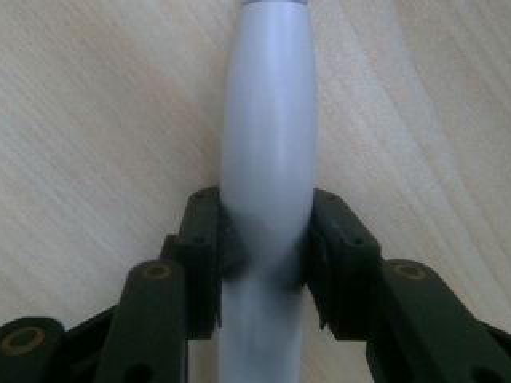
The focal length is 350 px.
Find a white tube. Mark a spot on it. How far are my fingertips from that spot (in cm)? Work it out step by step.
Where the fingertips would meet: pixel (256, 211), depth ≈ 11.2 cm
White tube: pixel (270, 101), depth ≈ 7.9 cm
Ahead = object depth - fingertip depth = 7.9 - 11.2 = -3.3 cm
Right of the fingertips ≈ 0.1 cm
Down from the fingertips ≈ -2.7 cm
Straight-line distance = sqrt(ahead^2 + right^2 + down^2) = sqrt((-3.3)^2 + 0.1^2 + (-2.7)^2) = 4.3 cm
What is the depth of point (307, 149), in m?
0.08
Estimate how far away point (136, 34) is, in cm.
9.9
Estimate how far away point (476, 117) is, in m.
0.11
